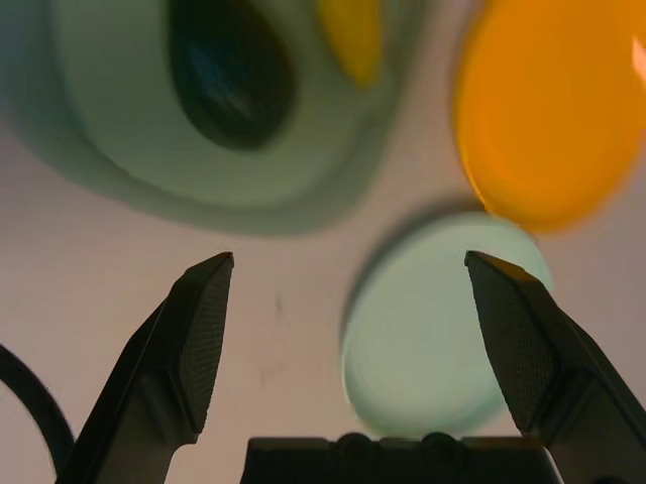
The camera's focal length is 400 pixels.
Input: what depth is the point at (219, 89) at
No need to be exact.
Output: 213 mm
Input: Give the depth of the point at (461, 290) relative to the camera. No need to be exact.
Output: 302 mm
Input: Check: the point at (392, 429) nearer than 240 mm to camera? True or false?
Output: false
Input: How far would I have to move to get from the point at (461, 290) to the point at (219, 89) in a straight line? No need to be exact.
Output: 221 mm
